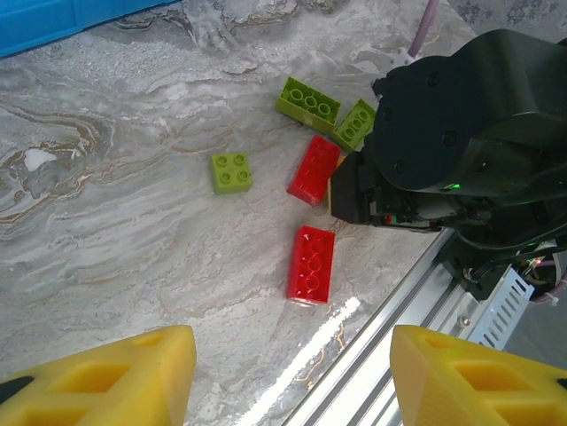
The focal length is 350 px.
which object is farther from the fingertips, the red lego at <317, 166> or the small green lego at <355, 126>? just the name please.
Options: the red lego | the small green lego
the small green lego
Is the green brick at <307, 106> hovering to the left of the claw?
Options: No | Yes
No
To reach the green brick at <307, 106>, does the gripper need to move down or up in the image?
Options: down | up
up
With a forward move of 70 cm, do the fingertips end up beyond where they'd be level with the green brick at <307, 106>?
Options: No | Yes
Yes
